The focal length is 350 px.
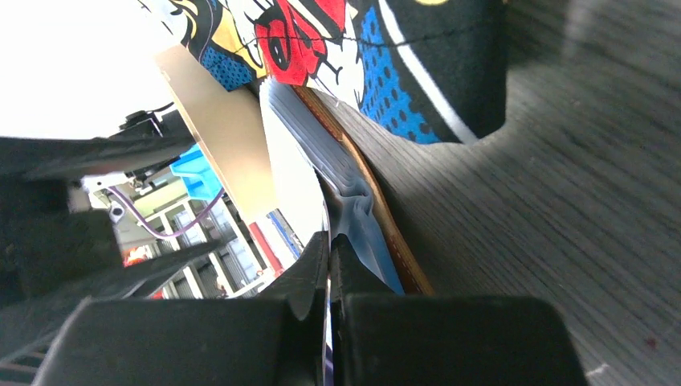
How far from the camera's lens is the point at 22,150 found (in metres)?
0.147

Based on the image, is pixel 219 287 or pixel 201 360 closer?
pixel 201 360

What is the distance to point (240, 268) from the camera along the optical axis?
13.284 ft

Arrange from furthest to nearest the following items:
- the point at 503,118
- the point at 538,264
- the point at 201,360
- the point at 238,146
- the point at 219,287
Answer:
the point at 219,287
the point at 238,146
the point at 538,264
the point at 503,118
the point at 201,360

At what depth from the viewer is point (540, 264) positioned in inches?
3.04

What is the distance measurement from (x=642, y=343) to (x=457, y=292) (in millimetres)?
58

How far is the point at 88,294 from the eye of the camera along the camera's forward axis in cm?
15.0

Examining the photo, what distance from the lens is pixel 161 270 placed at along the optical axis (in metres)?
0.163

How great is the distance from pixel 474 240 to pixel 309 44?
77mm

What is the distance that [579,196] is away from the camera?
60 mm

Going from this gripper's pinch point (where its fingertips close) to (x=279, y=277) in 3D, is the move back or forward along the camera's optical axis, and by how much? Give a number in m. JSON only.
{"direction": "back", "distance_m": 0.055}

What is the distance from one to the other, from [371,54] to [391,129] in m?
0.014

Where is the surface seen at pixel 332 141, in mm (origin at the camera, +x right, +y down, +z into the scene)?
(-1, -22, 136)

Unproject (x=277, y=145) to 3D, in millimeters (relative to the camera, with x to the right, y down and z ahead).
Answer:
(-28, -24, 164)

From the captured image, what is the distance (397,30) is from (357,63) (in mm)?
31

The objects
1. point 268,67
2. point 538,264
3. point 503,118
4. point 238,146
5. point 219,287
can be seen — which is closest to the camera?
point 503,118

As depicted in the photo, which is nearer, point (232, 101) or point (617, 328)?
point (617, 328)

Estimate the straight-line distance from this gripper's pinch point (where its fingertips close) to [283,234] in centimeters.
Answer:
34.7

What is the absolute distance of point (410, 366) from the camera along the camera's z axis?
0.030 m

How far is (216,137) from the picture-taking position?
20.2 cm

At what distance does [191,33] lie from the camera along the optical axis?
0.208m

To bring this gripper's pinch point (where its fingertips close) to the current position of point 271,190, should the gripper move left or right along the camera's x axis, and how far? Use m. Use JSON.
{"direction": "left", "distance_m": 0.040}

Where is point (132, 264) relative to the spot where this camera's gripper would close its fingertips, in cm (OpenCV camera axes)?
(-9.1, 1.3, 1.0)

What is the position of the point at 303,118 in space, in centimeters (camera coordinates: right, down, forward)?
(-1.3, -3.2, 14.0)

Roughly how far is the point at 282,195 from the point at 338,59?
0.112 m

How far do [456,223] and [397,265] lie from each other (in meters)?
0.038

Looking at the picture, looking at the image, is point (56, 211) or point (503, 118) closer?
point (503, 118)
